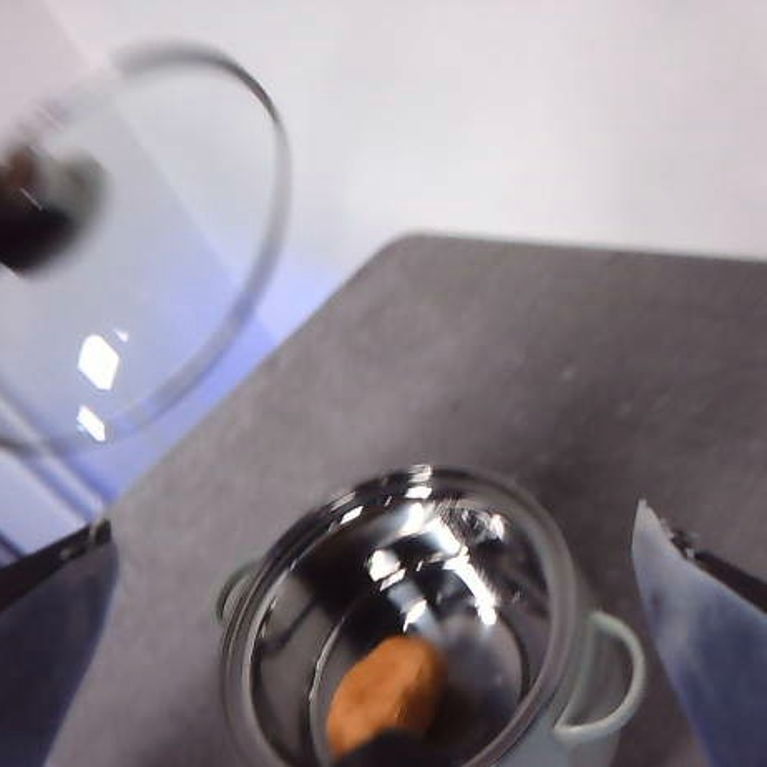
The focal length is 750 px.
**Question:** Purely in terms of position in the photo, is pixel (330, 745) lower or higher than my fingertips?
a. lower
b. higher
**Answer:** a

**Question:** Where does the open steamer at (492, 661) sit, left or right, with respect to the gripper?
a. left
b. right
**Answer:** b

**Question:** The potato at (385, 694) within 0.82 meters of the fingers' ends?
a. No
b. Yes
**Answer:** b

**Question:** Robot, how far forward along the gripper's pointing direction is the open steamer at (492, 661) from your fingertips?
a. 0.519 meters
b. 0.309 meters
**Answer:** b

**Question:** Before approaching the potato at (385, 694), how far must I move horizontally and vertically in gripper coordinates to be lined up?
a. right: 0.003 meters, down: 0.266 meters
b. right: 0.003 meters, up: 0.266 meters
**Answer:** a

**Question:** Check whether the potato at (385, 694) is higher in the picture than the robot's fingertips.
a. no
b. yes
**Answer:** a

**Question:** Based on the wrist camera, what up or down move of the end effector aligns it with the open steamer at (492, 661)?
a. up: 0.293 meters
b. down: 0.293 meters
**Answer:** b

